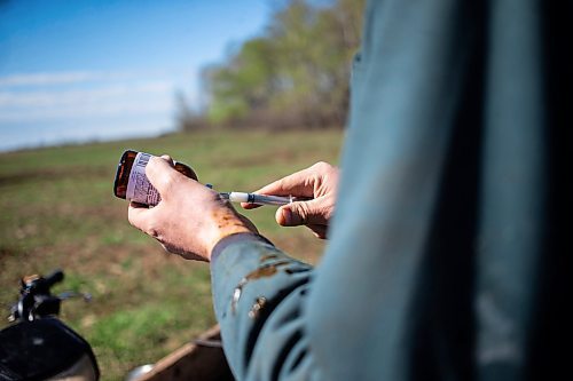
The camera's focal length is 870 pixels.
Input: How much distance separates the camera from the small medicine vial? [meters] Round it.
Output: 1.2
